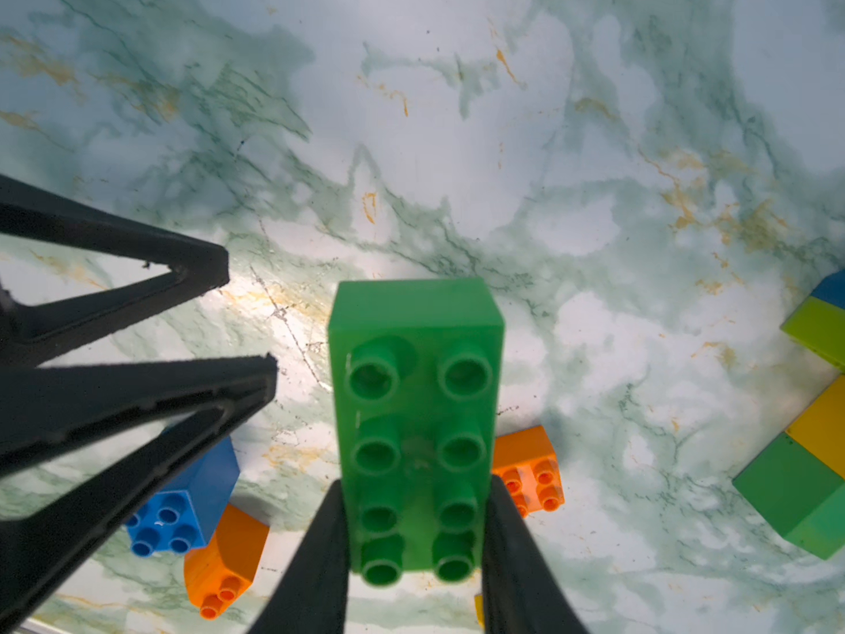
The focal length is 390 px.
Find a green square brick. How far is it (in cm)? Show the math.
Position in the image: (813, 508)
Edges: (780, 534), (828, 467)
Apparent size = sqrt((828 - 780)**2 + (534 - 467)**2) = 82 px
Physical size ~ 3.8 cm
Distance from the camera = focal length * physical size / apparent size = 390 * 3.8 / 82 = 18.1 cm
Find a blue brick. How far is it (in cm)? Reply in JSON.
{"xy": [176, 522], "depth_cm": 16.2}
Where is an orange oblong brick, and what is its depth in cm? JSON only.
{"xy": [218, 570], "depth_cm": 19.0}
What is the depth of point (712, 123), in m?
0.15
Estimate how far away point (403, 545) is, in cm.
8.6
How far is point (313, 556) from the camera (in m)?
0.07
